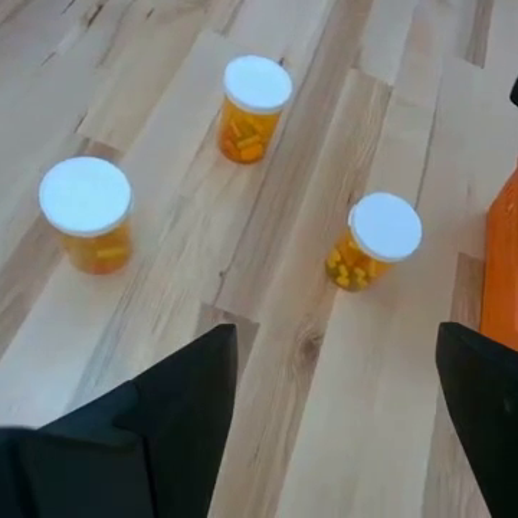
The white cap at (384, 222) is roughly 4.4 centimetres across.
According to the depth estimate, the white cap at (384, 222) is 28.4 centimetres from the camera.
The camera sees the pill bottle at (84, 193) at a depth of 24.0 centimetres.
